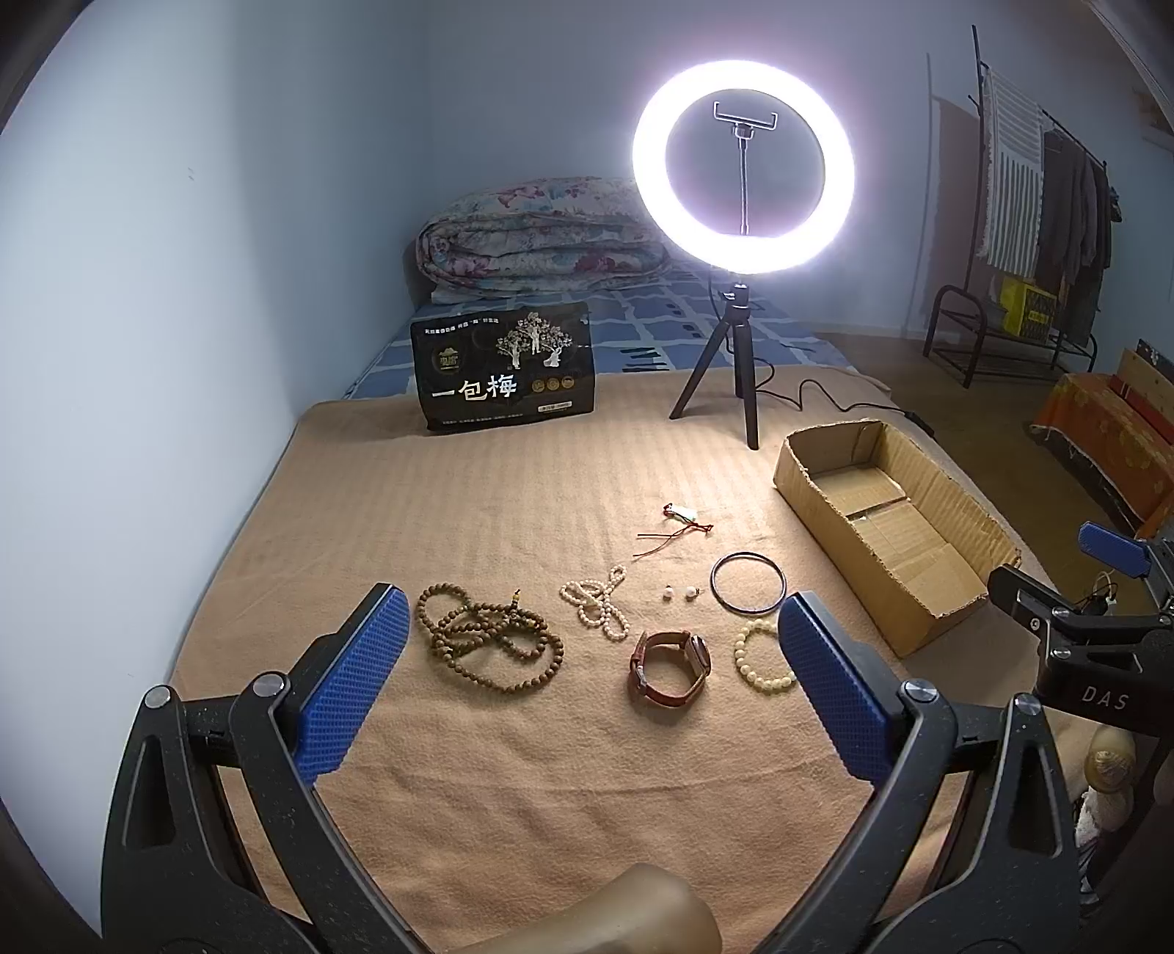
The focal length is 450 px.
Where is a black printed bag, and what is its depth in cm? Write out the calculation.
Location: (507, 368)
Endpoints: (414, 378), (593, 356)
Size in the image = √((593 − 414)² + (378 − 356)²) = 180 px
True size ≈ 23.8 cm
Distance = focal length × true size / size in the image = 450 × 23.8 / 180 = 59.5 cm
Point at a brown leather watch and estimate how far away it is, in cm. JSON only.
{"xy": [670, 668], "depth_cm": 31.2}
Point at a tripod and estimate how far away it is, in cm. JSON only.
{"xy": [742, 221], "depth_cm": 44.1}
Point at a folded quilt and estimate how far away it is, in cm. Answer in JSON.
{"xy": [544, 235], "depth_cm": 111.1}
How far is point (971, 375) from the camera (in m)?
1.363
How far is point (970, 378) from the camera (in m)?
1.368
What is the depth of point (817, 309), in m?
1.772
